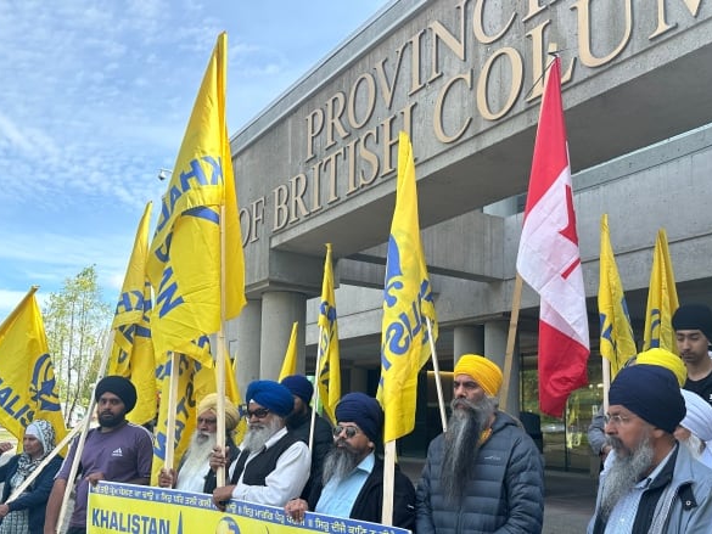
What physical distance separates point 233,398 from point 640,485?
475 centimetres

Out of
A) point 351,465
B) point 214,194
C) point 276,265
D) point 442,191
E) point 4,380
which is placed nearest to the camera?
point 351,465

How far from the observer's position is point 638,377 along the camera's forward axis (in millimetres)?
2616

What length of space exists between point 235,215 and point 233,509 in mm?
2011

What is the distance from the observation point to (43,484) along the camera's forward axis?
5613 mm

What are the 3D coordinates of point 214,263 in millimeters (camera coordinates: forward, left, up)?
(5052, 932, 24)

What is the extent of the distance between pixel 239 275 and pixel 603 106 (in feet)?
10.6

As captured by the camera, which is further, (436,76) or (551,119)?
(436,76)

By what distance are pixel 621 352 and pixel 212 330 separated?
3.44 m

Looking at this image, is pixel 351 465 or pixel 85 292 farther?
pixel 85 292

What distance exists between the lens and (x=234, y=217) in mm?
5297

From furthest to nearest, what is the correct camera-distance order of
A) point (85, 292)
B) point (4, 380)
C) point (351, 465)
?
1. point (85, 292)
2. point (4, 380)
3. point (351, 465)

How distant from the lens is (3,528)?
18.2 feet

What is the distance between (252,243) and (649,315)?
21.0ft

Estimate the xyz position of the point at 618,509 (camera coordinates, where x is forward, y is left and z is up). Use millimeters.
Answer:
(2644, -941, -868)

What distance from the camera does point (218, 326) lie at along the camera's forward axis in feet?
16.2

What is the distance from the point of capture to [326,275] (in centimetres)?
681

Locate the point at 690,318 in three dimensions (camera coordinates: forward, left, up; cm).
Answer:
(425, -194, -30)

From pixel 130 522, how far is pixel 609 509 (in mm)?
3286

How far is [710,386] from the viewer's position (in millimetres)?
4190

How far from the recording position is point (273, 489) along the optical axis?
4.15 meters

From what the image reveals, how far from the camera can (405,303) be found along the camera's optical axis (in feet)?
14.5

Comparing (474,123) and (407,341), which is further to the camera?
(474,123)
